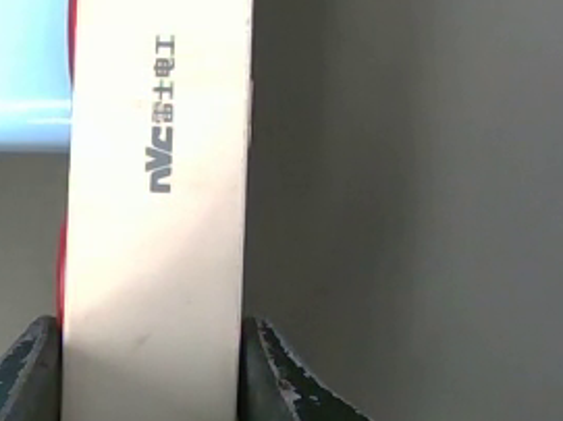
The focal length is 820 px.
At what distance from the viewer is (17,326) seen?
18.0 cm

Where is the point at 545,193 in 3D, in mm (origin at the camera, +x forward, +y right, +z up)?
(164, 50, 3)

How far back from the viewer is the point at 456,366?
6.48 inches

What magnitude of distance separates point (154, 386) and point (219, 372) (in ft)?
0.033

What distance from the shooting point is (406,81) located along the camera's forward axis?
6.66 inches

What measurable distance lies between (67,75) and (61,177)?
1.70 inches

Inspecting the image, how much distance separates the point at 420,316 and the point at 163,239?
64 millimetres

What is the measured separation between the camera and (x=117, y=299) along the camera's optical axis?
12.4cm

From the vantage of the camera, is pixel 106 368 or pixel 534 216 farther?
pixel 534 216

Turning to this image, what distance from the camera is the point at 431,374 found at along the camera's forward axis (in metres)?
0.165

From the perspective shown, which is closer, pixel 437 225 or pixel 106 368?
pixel 106 368

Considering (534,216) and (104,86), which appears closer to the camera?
(104,86)

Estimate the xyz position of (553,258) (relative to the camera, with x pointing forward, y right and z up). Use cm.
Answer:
(16.3, 5.1, -0.9)

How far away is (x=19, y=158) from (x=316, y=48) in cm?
7.1

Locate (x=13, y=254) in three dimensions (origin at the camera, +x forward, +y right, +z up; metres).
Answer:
(0.181, -0.062, -0.010)

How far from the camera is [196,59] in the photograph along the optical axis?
0.126 m

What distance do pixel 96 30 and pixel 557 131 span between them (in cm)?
9.1

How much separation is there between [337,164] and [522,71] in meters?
0.040

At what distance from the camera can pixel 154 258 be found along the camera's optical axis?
12.4 centimetres

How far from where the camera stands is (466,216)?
16.6cm

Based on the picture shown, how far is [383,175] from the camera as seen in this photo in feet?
0.554
